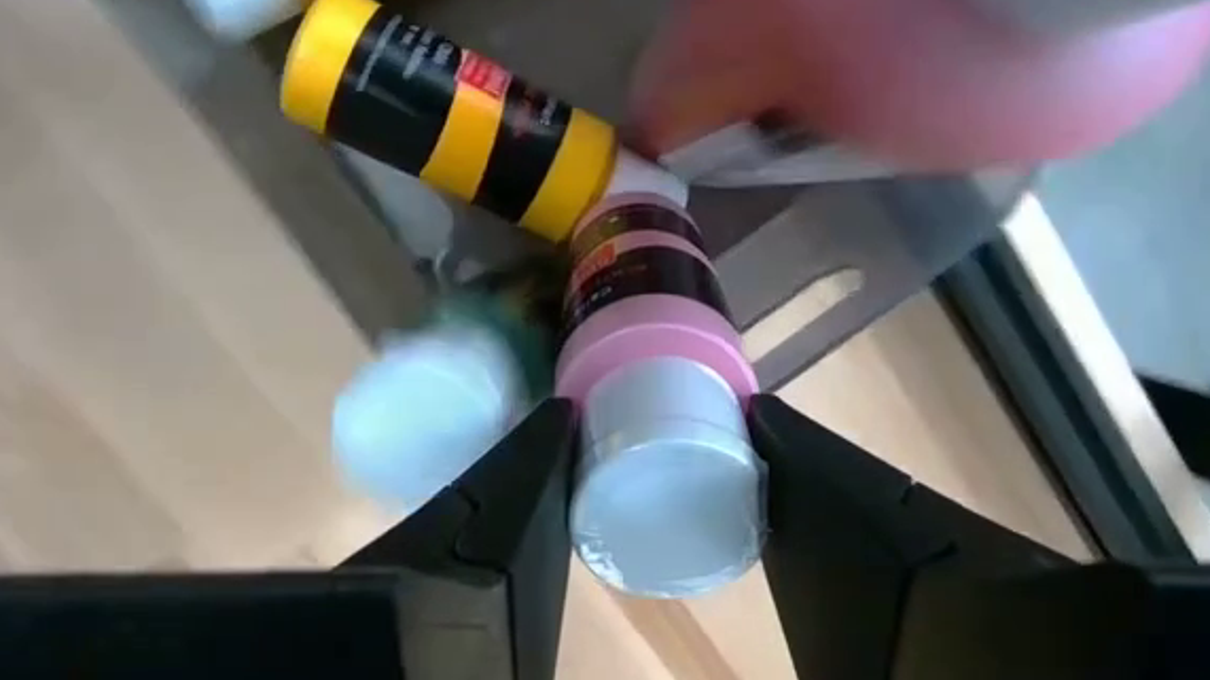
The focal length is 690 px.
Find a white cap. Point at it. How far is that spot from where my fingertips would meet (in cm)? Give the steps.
Where the fingertips would meet: at (667, 421), depth: about 10.9 cm
White cap: at (666, 505), depth: about 8.8 cm
Ahead = object depth - fingertip depth = 8.8 - 10.9 = -2.1 cm
Right of the fingertips: about -0.2 cm
Down from the fingertips: about 0.7 cm
Distance = sqrt(ahead^2 + right^2 + down^2) = sqrt((-2.1)^2 + (-0.2)^2 + 0.7^2) = 2.2 cm
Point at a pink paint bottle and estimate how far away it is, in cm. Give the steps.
Pixel: (653, 367)
Opposite edges: (569, 398), (755, 384)
Apparent size = sqrt((755 - 569)^2 + (398 - 384)^2) = 187 px
Real size: about 2.8 cm
Depth = focal length * real size / apparent size = 690 * 2.8 / 187 = 10.3 cm
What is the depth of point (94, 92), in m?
0.190
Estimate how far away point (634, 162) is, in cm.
16.7
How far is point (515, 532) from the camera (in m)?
0.064
